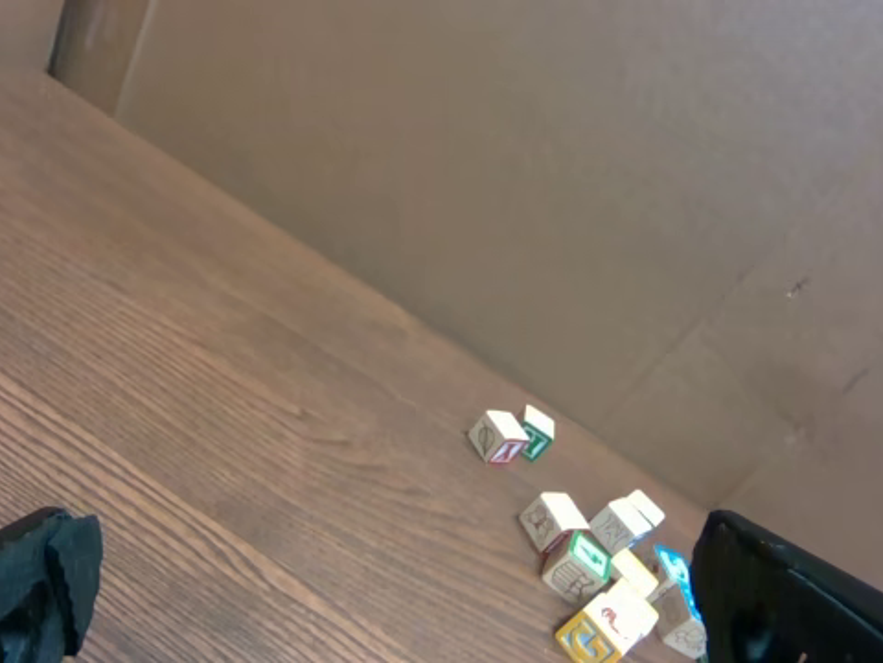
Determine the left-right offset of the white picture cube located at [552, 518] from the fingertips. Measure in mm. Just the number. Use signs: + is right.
124

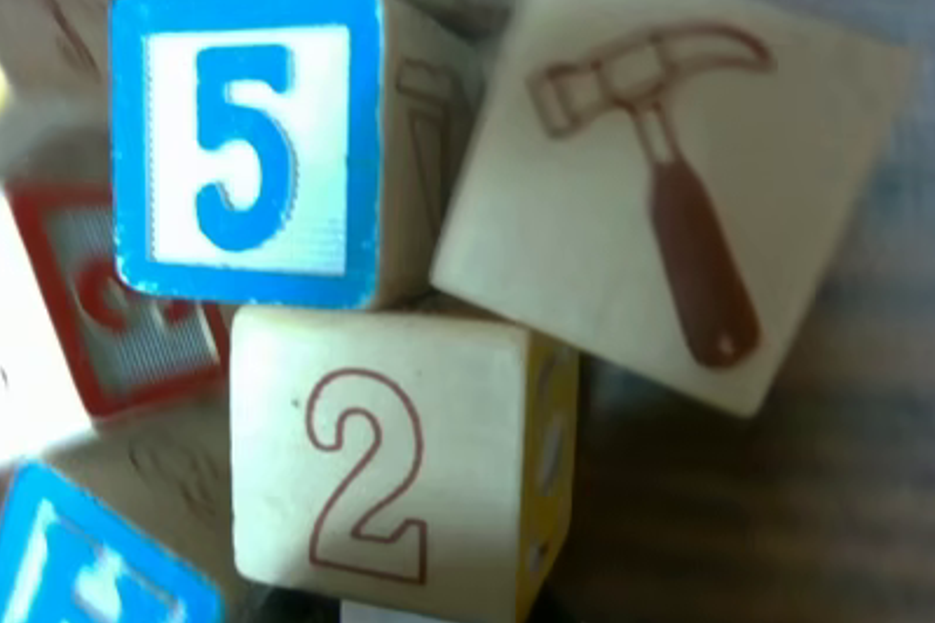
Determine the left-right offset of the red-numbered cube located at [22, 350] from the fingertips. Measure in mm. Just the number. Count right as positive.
-47

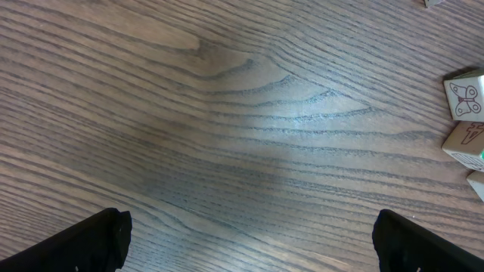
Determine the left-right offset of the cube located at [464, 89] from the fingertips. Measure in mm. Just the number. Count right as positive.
149

